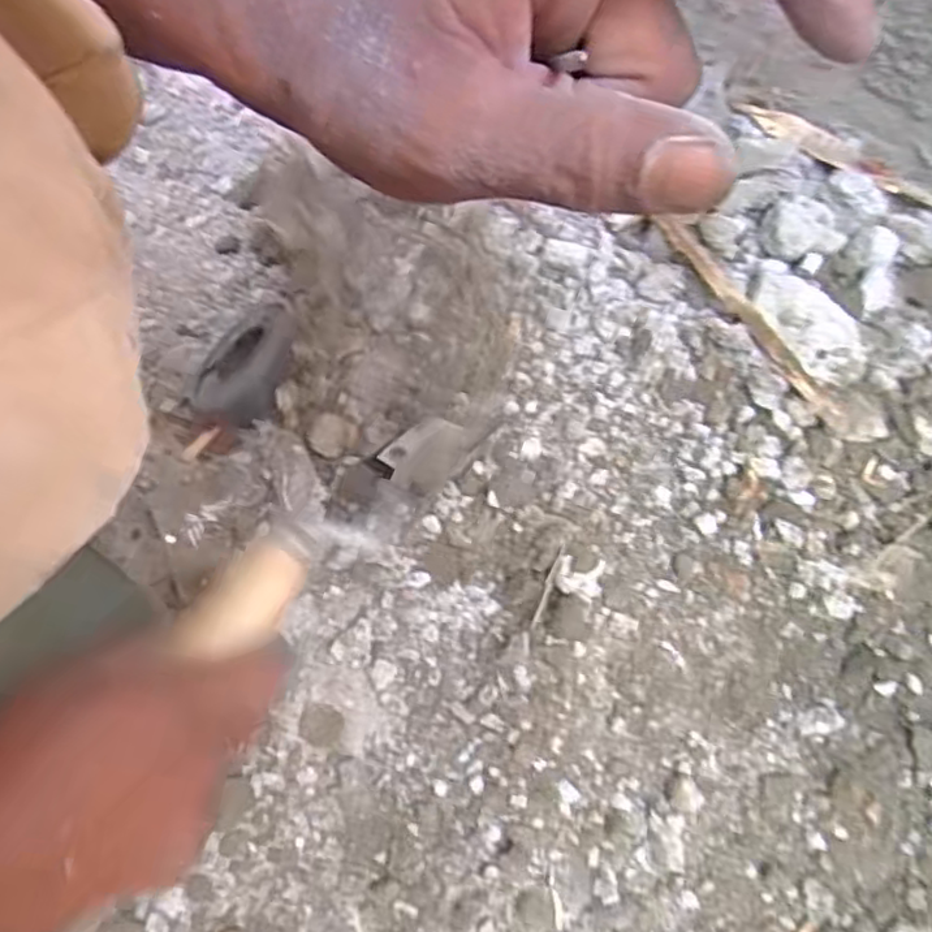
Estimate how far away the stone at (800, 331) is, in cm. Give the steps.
Edges: (753, 274), (863, 374)
True size ≈ 9.9 cm
Size in the image = sqrt((863 - 753)^2 + (374 - 274)^2) = 149 px
Focal length ≈ 810 px
Distance from the camera = focal length * true size / size in the image = 810 * 9.9 / 149 = 53.8 cm
